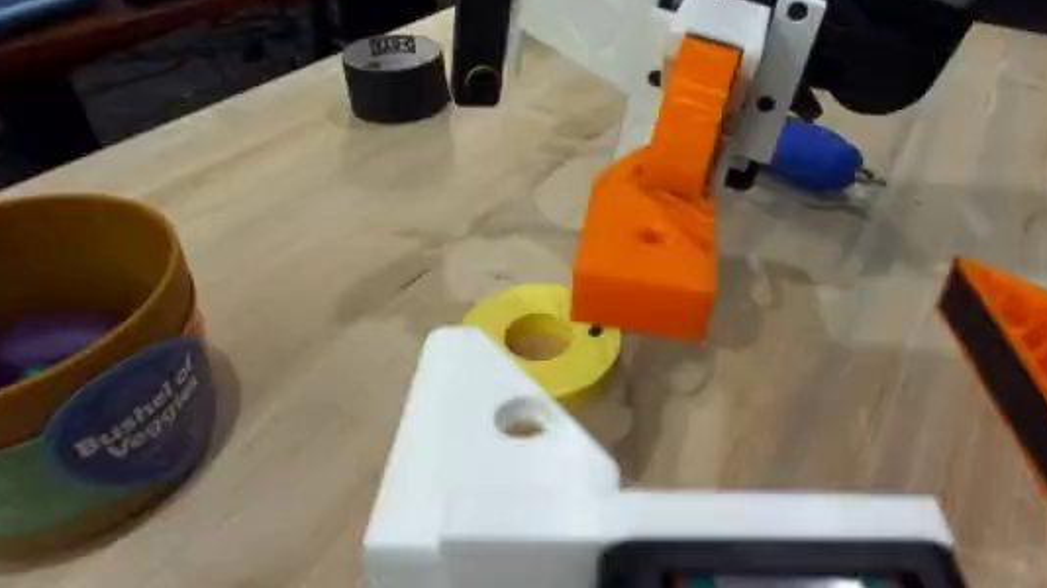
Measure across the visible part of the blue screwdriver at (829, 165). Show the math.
Physical span ~ 4.2 cm
Edges: (821, 191), (839, 135)
Apparent span = sqrt((839 - 821)**2 + (191 - 135)**2) = 59 px
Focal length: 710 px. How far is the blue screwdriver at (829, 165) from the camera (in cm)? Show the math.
Distance from the camera = focal length * physical span / apparent span = 710 * 4.2 / 59 = 50.5 cm
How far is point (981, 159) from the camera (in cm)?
59.3
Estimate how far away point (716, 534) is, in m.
0.099
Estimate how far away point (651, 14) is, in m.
0.310
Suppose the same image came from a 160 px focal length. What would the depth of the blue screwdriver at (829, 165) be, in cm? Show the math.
Distance from the camera = focal length * physical span / apparent span = 160 * 4.2 / 59 = 11.4 cm
